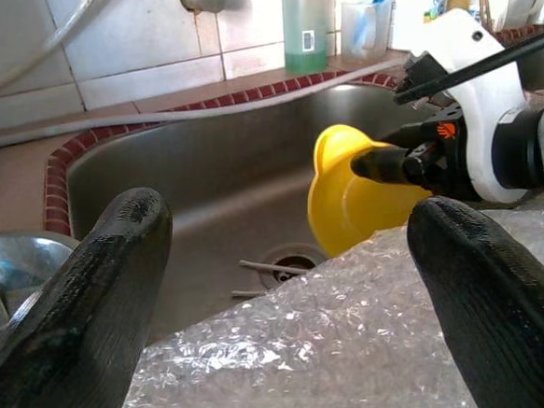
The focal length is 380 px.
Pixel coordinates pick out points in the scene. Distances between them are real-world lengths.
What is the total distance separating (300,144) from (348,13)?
0.21 metres

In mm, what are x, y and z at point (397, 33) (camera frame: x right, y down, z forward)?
(201, -275, 595)

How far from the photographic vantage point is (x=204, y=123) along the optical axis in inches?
17.77

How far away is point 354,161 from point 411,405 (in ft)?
0.69

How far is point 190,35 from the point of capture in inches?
19.41

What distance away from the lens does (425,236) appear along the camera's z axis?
96 millimetres

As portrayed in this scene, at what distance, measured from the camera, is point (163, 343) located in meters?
0.15

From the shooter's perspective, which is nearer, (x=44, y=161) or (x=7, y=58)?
(x=44, y=161)

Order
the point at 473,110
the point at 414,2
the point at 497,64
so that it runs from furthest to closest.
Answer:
the point at 414,2 → the point at 473,110 → the point at 497,64

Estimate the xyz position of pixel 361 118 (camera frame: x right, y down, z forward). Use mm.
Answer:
(126, -121, 525)

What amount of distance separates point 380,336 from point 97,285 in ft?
0.37

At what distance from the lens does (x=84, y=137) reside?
0.40 m

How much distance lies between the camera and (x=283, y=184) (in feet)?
1.81

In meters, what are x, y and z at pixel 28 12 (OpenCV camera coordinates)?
(-0.267, -0.210, 0.398)

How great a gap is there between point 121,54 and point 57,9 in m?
0.08

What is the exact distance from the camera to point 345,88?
514 millimetres

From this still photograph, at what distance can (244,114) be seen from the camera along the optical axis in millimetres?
470

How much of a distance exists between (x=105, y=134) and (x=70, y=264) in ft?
1.27

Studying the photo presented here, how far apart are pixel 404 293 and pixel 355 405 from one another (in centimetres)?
5.0

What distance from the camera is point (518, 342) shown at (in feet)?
0.21

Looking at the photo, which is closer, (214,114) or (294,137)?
(214,114)

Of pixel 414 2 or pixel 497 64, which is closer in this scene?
pixel 497 64

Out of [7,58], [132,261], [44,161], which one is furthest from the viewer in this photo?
[7,58]
